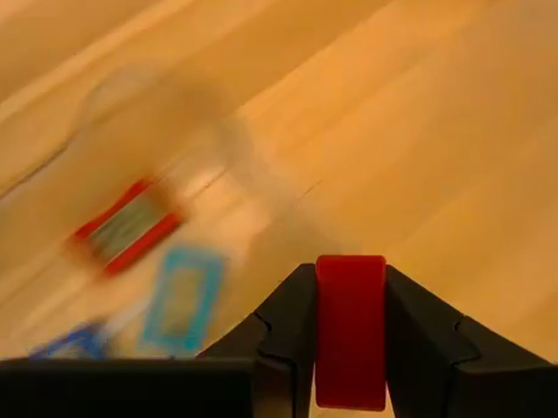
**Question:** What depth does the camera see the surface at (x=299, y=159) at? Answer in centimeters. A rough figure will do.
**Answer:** About 27 centimeters from the camera.

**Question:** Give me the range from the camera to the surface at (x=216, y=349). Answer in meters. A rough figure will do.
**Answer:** 0.06 meters.

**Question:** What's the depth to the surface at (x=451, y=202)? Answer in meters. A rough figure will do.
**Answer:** The surface at (x=451, y=202) sits about 0.27 meters away.

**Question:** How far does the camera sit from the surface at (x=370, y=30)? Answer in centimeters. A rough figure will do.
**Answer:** It's about 28 centimeters away.

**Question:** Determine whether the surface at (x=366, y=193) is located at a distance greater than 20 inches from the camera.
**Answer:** No.

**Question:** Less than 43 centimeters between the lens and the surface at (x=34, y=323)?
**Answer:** Yes.

